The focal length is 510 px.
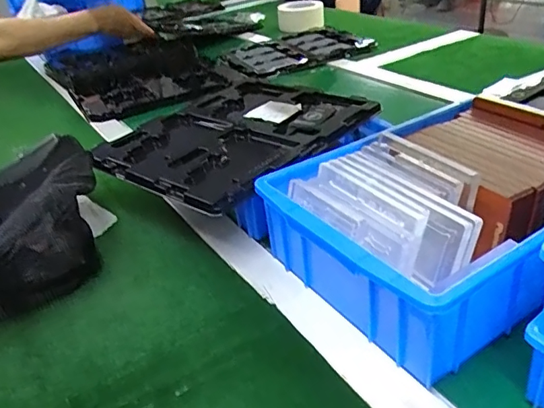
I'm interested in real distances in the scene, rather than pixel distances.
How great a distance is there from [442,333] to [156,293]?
0.243 meters

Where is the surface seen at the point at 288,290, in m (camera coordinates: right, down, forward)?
(0.014, 0.074, 0.437)

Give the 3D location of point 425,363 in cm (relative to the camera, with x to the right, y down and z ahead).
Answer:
(9.9, 10.3, 32.9)

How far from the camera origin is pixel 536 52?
92.7 cm

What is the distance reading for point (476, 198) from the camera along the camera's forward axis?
0.411 metres

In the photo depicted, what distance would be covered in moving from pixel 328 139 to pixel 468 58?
531mm

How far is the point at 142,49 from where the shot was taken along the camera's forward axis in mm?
1372

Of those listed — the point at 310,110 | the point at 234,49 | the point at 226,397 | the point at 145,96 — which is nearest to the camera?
the point at 226,397

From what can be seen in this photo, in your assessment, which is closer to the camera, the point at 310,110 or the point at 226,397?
the point at 226,397

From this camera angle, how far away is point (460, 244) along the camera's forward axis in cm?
36.3

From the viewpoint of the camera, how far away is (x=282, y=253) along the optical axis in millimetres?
467

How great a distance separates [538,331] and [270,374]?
0.173 metres

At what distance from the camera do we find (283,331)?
39.4cm

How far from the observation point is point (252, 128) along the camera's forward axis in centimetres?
57.9

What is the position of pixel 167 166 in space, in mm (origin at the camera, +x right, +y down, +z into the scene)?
(-105, -38, 511)

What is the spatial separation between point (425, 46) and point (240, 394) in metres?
0.911

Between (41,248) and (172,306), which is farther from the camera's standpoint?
(41,248)

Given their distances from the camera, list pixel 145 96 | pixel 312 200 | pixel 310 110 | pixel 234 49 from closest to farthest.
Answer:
pixel 312 200 → pixel 310 110 → pixel 145 96 → pixel 234 49

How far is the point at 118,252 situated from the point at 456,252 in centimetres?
32.7

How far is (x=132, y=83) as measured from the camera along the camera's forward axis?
111.9cm

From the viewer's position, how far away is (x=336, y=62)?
1035 millimetres

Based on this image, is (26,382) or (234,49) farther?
(234,49)

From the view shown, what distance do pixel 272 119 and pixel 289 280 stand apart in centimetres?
22.1
